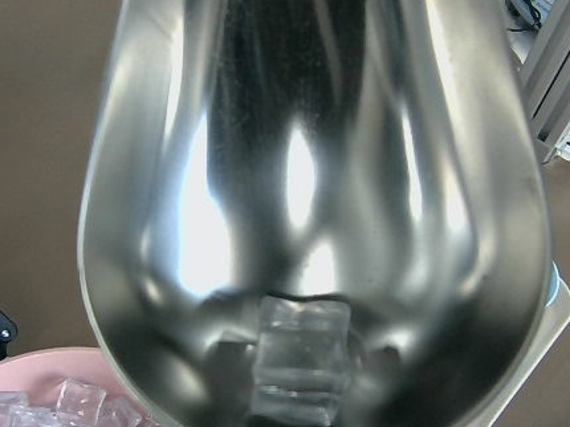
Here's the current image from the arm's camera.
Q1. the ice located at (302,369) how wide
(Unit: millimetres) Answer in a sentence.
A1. The estimated width of the ice located at (302,369) is 21 mm.

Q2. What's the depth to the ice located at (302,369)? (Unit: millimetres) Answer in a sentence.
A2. In camera coordinates, the ice located at (302,369) has a depth of 135 mm.

